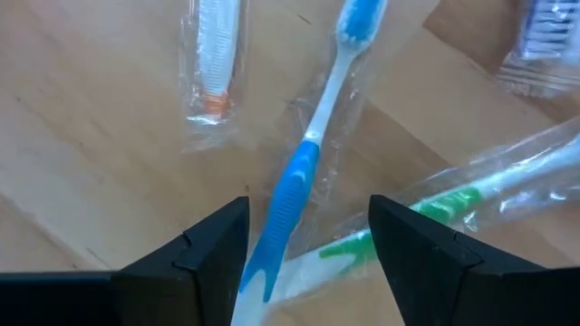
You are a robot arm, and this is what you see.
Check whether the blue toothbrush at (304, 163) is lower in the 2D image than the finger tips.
No.
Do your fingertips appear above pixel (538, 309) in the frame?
Yes.
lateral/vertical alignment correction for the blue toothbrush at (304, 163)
Correction is 0.5 centimetres left and 1.8 centimetres up.
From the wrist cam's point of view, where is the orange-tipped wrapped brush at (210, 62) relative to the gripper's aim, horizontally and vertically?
Slide 3.9 centimetres left and 5.1 centimetres up.
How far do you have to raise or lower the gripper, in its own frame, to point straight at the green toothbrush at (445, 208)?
Offset is 0.3 centimetres up.
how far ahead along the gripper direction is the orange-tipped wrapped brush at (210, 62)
The orange-tipped wrapped brush at (210, 62) is 1.7 centimetres ahead.
